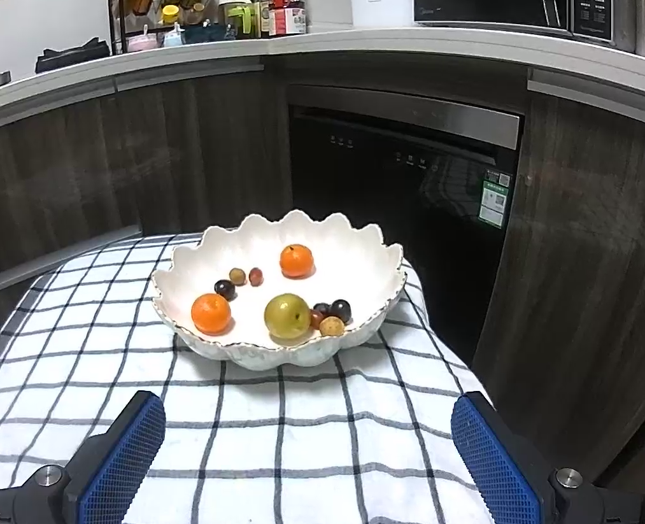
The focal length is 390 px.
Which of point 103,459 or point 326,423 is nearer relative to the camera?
point 103,459

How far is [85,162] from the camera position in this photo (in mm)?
701

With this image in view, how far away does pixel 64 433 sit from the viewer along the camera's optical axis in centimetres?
28.9

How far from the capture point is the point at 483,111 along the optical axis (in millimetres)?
511

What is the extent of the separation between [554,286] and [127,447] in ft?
1.886

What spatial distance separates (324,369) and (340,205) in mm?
552

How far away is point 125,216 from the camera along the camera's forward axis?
807 mm

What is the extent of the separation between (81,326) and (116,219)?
433 mm

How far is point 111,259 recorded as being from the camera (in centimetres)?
58.6

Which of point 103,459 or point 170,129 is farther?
point 170,129

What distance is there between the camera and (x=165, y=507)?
0.239m

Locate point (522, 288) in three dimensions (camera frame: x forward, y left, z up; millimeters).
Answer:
(554, -312, -38)

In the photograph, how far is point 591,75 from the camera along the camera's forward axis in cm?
33.3

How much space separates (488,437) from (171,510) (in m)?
0.260

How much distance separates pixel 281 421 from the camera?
0.323 meters

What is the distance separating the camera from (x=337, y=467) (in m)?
0.278

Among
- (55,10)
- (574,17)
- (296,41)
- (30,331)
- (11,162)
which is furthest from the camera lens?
(55,10)

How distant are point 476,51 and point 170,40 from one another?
0.847 metres

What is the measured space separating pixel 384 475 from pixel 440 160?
19.76 inches

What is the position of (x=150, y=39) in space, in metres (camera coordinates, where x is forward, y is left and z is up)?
(0.868, 0.458, 0.615)

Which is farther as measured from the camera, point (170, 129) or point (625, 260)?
point (170, 129)

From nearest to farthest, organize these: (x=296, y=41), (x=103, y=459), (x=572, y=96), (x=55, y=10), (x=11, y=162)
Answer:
(x=103, y=459) < (x=572, y=96) < (x=11, y=162) < (x=296, y=41) < (x=55, y=10)

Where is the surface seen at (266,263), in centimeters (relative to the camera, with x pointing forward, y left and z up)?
(53.8, 7.7, -0.3)
